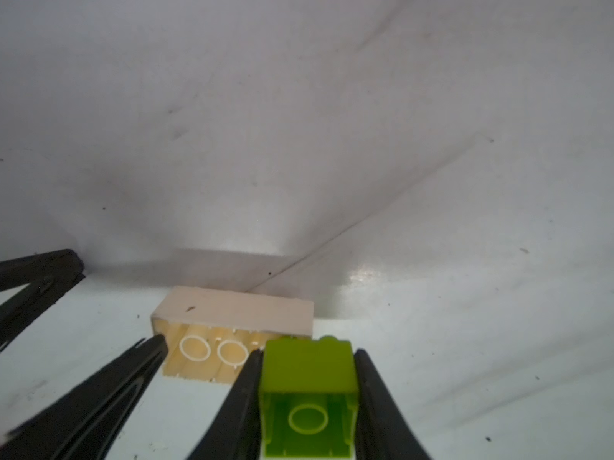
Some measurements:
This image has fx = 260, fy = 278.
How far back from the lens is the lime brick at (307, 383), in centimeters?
7.4
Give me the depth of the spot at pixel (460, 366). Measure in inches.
5.1
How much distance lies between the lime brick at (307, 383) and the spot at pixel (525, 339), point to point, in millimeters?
112
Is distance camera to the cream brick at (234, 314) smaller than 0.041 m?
nope
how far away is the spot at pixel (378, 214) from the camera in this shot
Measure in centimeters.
10.3
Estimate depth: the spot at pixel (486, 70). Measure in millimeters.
83
